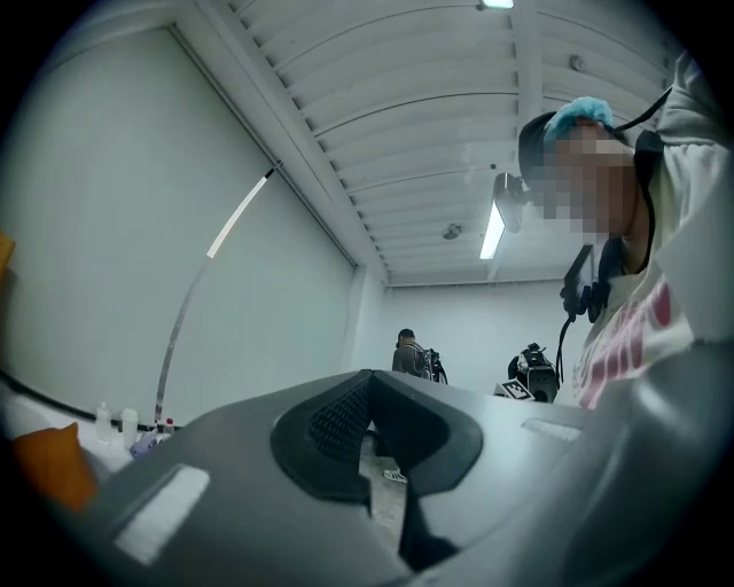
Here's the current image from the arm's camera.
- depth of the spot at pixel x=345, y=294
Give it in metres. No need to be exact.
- 2.42 metres
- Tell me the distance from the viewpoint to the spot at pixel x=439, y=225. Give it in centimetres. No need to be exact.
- 214 centimetres
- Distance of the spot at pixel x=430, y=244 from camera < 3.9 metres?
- Yes
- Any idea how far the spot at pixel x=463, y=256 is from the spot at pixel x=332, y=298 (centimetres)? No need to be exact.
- 219 centimetres
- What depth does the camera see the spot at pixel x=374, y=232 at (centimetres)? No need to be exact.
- 245 centimetres
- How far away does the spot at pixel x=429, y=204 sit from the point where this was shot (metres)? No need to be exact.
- 1.89 metres
